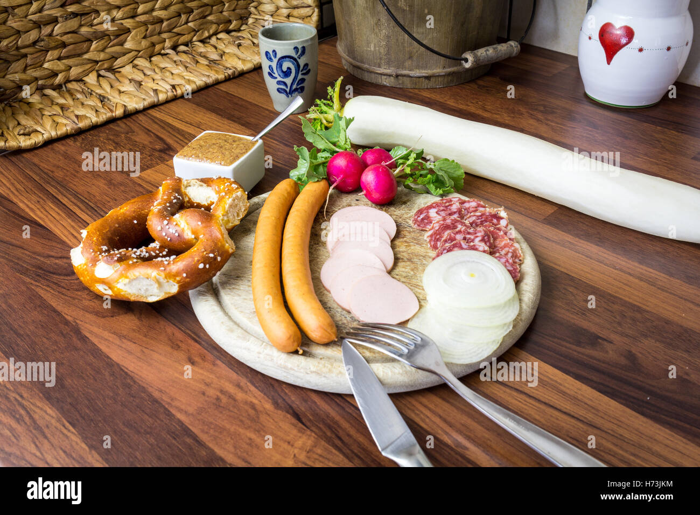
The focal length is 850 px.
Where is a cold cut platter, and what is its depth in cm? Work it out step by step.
Location: (327, 359)
Endpoints: (195, 312), (539, 284)
Size in pixels = √((539 − 195)² + (312 − 284)²) = 345 px
Real size ≈ 27.6 cm
Depth = focal length × real size / size in pixels = 850 × 27.6 / 345 = 68.0 cm
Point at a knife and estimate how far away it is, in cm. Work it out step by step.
Location: (382, 412)
Endpoints: (342, 343), (412, 465)
Size in pixels = √((412 − 342)² + (465 − 343)²) = 141 px
Real size ≈ 9.9 cm
Depth = focal length × real size / size in pixels = 850 × 9.9 / 141 = 59.7 cm
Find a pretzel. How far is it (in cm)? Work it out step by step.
Location: (173, 236)
Endpoints: (79, 278), (247, 201)
Size in pixels = √((247 − 79)² + (278 − 201)²) = 185 px
Real size ≈ 14.9 cm
Depth = focal length × real size / size in pixels = 850 × 14.9 / 185 = 68.5 cm
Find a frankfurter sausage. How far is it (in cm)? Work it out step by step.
Location: (271, 268)
Endpoints: (275, 187), (279, 349)
Size in pixels = √((279 − 275)² + (349 − 187)²) = 162 px
Real size ≈ 12.9 cm
Depth = focal length × real size / size in pixels = 850 × 12.9 / 162 = 67.7 cm
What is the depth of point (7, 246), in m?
0.779
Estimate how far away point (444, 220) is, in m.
0.754
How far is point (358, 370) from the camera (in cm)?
62.3
